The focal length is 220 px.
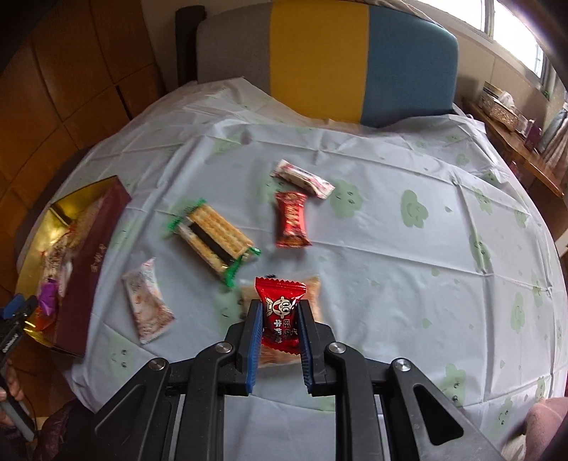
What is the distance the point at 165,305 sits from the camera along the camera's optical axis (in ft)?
0.624

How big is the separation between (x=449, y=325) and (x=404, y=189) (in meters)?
0.195

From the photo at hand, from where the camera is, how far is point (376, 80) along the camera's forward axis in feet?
1.861

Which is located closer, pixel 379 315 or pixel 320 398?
pixel 320 398

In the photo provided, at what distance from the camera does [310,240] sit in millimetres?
237

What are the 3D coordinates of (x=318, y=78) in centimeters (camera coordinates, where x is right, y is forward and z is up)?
(15.1, 64.0, 64.8)

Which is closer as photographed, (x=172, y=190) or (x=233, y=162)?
(x=172, y=190)

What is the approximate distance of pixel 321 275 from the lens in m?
0.216

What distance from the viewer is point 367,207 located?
25.8 cm

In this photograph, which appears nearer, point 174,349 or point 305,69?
point 174,349

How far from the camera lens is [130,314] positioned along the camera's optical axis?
0.196 meters

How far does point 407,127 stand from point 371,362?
0.847 meters

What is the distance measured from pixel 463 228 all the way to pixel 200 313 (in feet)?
1.174

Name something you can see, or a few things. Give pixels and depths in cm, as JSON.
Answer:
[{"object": "small red foil candy packet", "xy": [280, 315], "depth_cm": 11.4}, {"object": "tablecloth", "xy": [391, 283], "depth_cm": 20.6}]

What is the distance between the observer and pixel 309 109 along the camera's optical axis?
2.451 ft

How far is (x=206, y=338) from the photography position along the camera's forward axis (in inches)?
7.35

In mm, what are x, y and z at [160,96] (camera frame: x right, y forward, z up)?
(-793, 1048, 1020)

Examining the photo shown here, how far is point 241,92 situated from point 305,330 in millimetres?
796
